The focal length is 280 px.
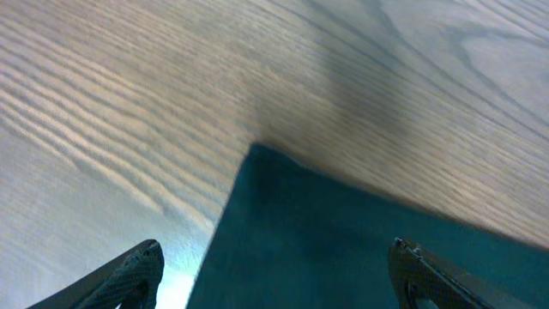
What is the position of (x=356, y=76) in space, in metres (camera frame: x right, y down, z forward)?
(0.068, -0.067, 0.237)

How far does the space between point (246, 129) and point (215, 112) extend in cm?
2.9

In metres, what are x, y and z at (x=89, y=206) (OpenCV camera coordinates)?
(-0.141, 0.039, 0.209)

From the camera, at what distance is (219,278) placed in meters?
0.20

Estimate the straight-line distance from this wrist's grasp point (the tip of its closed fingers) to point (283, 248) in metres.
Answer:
0.12

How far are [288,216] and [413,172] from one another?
107 millimetres

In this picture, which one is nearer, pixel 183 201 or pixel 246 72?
pixel 183 201

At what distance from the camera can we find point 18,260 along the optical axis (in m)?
0.20

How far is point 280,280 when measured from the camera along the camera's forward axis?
0.673 ft

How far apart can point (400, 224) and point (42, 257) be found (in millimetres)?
268

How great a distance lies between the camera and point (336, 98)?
23.3 centimetres

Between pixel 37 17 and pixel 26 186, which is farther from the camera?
pixel 37 17

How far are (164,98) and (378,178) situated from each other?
0.18 meters

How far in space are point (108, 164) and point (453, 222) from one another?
0.899 ft

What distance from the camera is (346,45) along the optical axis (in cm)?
24.2

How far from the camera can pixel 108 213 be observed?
208mm

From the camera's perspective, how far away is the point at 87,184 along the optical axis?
8.32 inches

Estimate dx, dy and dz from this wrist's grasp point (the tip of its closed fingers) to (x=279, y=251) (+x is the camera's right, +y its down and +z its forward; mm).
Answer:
(3, 39, 114)

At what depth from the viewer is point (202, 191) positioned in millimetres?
214

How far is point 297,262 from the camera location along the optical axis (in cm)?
20.8

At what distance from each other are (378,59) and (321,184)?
4.77 inches

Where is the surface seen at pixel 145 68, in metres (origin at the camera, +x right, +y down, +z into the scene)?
(-0.110, -0.072, 0.231)

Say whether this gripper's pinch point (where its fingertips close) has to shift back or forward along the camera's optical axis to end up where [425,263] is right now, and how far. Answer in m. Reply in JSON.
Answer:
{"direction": "back", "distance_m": 0.020}

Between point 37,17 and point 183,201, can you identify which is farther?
point 37,17

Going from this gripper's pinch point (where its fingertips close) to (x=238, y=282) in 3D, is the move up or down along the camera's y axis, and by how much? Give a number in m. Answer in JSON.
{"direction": "down", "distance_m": 0.060}
